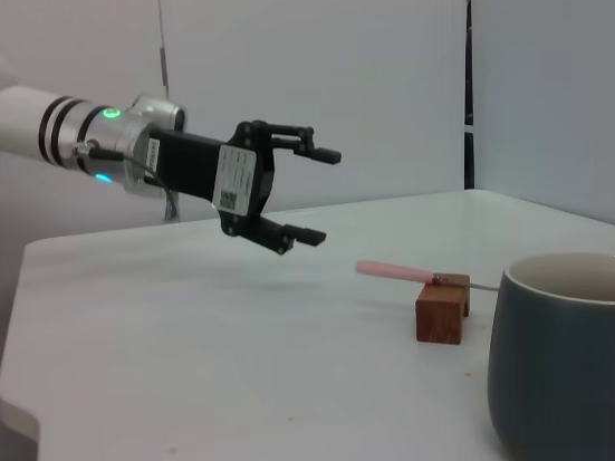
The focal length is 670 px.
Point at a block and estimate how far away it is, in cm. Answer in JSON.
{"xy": [442, 305], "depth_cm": 44.3}
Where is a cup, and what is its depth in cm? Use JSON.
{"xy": [594, 382], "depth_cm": 27.8}
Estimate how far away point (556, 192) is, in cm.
83.7
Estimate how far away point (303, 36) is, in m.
0.850
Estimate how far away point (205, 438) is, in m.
0.344
